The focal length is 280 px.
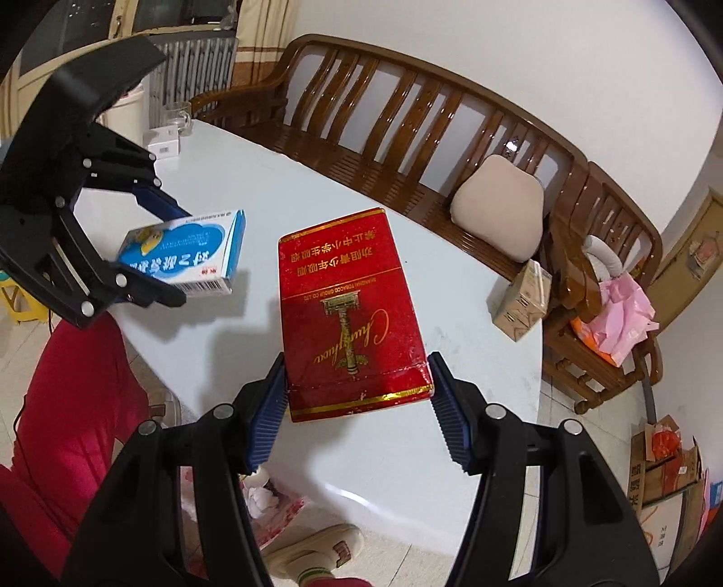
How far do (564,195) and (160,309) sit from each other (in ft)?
4.456

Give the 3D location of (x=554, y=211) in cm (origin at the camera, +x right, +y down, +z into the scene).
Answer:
(82.2, -33.4, 94.6)

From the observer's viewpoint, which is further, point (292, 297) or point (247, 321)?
point (247, 321)

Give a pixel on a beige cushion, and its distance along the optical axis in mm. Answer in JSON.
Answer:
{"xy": [499, 208], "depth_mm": 967}

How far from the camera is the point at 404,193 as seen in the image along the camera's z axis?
1.115 m

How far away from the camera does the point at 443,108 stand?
1.042 metres

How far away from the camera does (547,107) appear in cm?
84.9

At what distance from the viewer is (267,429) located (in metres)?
0.080

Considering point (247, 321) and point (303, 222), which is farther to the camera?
point (303, 222)

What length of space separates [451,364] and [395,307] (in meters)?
0.264

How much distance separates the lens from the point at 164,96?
0.761 metres

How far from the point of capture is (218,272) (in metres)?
0.138

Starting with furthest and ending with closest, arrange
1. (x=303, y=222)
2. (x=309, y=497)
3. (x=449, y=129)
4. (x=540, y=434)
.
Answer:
(x=449, y=129), (x=303, y=222), (x=309, y=497), (x=540, y=434)

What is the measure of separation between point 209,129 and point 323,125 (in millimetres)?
847

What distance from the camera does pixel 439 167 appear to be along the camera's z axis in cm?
123.7

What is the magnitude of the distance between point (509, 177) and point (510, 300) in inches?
34.15

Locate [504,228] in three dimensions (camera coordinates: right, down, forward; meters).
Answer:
(0.560, -0.242, 0.971)

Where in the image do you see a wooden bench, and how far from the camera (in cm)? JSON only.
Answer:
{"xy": [407, 149], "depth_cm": 115.8}

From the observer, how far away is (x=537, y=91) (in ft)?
2.705
